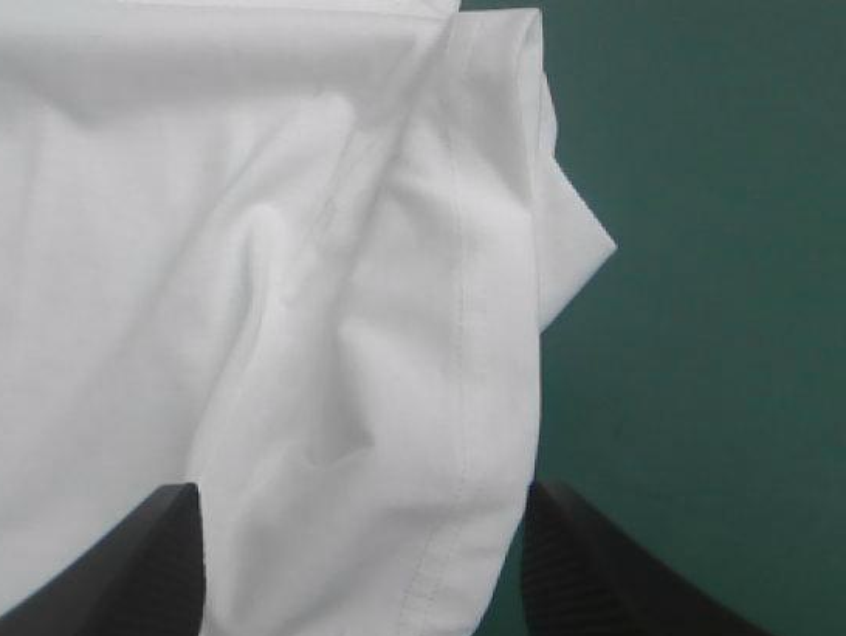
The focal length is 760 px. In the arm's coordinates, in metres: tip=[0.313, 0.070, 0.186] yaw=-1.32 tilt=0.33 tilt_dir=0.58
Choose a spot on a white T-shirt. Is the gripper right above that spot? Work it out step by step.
White T-shirt: at (251, 248)
Spot straight below the gripper: (391, 425)
Offset right in the picture ~ -0.044 m
Offset up in the picture ~ 0.053 m
Picture right, in the arm's axes = (cos(yaw), sin(yaw)) = (cos(-1.32), sin(-1.32)) = (0.248, -0.969)
Picture up, in the arm's axes = (-sin(yaw), cos(yaw)) = (0.969, 0.248)
Move = offset right * picture right + offset up * picture up = -0.044 * (0.248, -0.969) + 0.053 * (0.969, 0.248) = (0.040, 0.056) m
New position = tip + move = (0.313, 0.070) + (0.040, 0.056) = (0.353, 0.126) m
Length of the move = sqrt(0.040**2 + 0.056**2) = 0.069 m
Lined up (within 0.02 m)? 0.069 >= 0.02, so no
